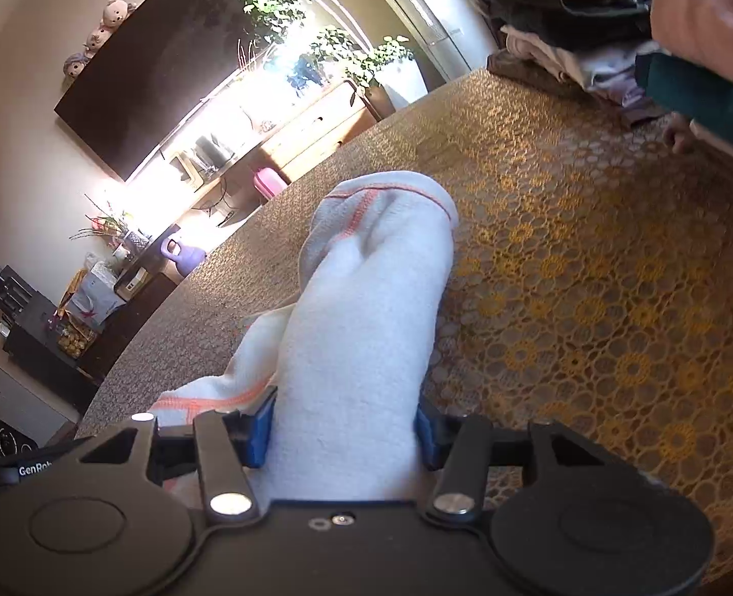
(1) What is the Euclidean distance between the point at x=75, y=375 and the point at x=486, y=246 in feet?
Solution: 9.9
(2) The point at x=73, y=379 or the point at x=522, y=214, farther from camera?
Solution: point at x=73, y=379
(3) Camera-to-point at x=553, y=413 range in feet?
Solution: 0.6
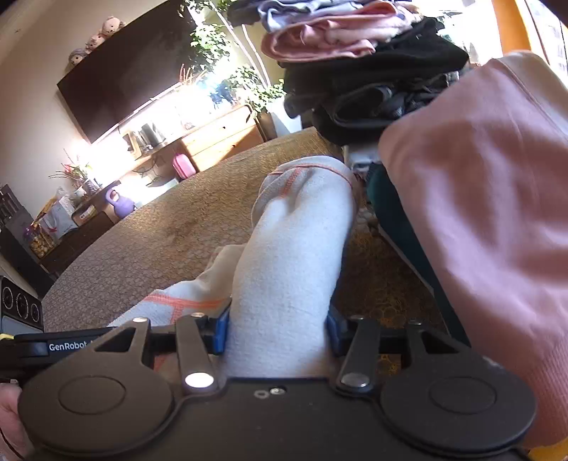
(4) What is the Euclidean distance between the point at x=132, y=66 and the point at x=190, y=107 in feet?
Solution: 2.1
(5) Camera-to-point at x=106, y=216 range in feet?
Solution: 6.1
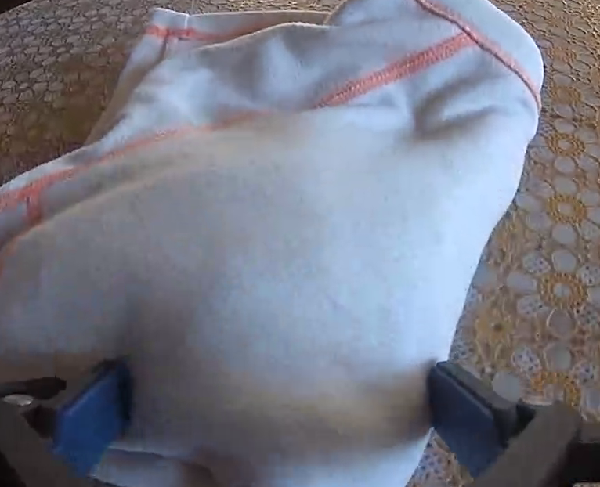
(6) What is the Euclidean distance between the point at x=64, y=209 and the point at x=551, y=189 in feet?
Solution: 0.7
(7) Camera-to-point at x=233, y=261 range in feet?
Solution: 0.5
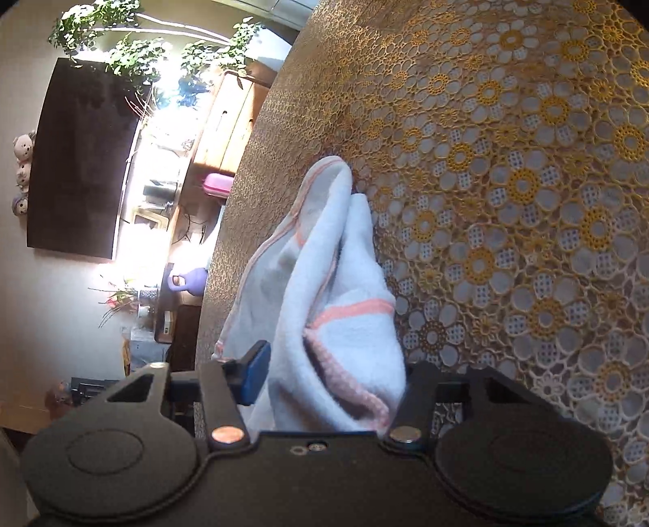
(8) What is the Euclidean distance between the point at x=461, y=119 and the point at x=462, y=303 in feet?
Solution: 0.4
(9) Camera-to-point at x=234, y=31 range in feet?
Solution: 3.9
